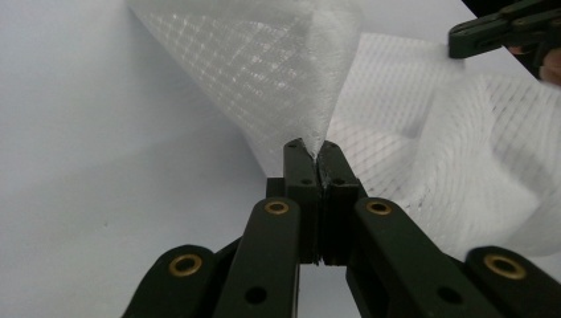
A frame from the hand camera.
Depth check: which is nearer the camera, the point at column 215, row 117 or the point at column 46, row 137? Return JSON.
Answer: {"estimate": "point at column 46, row 137"}
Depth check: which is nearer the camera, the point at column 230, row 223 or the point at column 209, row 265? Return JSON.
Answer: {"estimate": "point at column 209, row 265"}
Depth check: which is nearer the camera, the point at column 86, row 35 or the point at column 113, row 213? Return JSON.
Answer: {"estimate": "point at column 113, row 213"}
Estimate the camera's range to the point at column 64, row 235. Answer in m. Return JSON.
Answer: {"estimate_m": 0.138}
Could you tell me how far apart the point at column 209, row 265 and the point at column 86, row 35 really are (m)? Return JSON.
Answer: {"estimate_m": 0.200}
